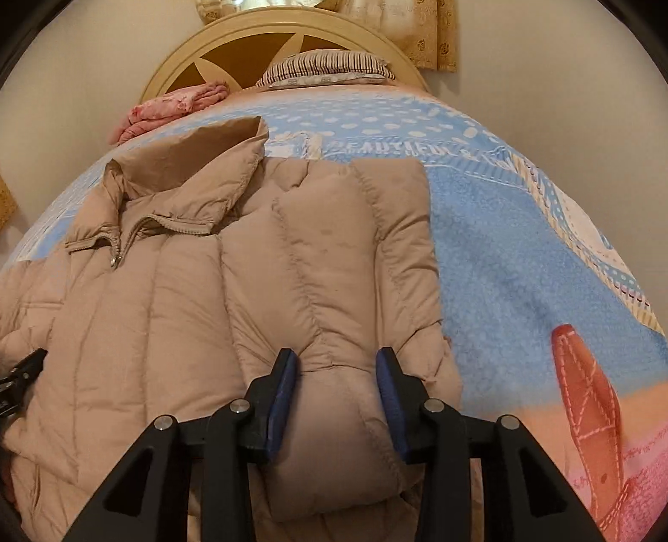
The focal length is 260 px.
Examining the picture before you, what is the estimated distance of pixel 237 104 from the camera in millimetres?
786

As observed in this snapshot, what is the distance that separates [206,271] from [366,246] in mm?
81

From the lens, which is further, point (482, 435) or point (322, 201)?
point (322, 201)

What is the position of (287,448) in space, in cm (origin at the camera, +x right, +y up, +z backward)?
(-1.5, -5.8, -7.1)

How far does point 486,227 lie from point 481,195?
0.190ft

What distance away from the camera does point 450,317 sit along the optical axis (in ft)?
0.421

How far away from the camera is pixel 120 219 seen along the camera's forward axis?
224 millimetres

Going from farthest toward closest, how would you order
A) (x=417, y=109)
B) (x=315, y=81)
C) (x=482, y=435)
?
1. (x=315, y=81)
2. (x=417, y=109)
3. (x=482, y=435)

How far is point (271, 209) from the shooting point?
0.446 ft

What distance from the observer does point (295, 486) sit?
6.4 centimetres

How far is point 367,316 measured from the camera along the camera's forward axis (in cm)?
10.2

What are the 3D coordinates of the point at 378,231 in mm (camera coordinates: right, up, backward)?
(21, 18, -120)

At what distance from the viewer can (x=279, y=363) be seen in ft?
0.298

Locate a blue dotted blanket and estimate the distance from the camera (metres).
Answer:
(522,251), 0.164 metres

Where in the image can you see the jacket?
(160,303)

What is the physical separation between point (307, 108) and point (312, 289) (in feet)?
1.933

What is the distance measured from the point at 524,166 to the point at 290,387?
392 mm

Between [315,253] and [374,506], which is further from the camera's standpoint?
[315,253]

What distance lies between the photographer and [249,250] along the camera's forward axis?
4.88 inches
